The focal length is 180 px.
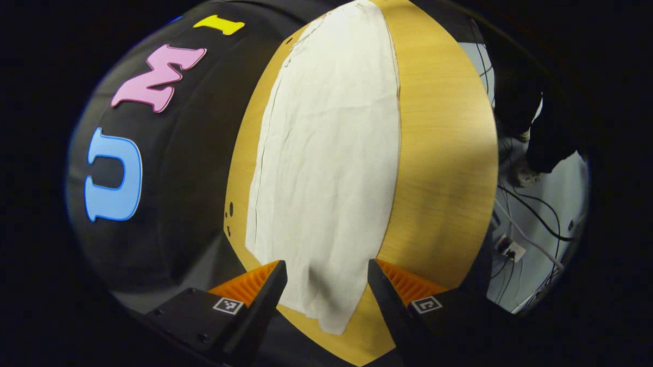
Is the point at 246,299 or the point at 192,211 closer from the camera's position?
the point at 246,299

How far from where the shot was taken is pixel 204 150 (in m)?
0.550

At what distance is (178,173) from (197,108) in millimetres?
286

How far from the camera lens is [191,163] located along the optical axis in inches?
20.36

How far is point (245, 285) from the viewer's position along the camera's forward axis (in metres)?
0.090

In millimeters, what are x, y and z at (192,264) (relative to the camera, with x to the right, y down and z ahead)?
(-557, 376, 483)

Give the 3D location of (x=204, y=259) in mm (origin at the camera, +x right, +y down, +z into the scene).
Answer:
(-525, 370, 544)

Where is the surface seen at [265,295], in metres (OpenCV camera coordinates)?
(-0.038, 0.079, 0.082)

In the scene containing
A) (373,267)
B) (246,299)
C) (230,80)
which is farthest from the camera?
(230,80)

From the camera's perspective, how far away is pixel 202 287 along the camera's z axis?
450 millimetres

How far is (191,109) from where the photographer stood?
1.463ft

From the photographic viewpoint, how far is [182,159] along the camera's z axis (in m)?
0.483

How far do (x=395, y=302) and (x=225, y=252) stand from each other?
805 mm

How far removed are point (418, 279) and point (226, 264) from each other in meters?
0.806

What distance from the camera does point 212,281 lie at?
0.504m

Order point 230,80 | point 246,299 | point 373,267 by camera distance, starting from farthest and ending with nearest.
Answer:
point 230,80 → point 373,267 → point 246,299

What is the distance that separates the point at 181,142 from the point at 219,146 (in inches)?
6.66

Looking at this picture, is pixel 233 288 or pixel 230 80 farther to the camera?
pixel 230 80

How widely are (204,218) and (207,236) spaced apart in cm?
9.4

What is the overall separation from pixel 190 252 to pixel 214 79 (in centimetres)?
79.1

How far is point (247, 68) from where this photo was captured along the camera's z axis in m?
0.514

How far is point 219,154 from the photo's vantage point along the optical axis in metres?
0.604
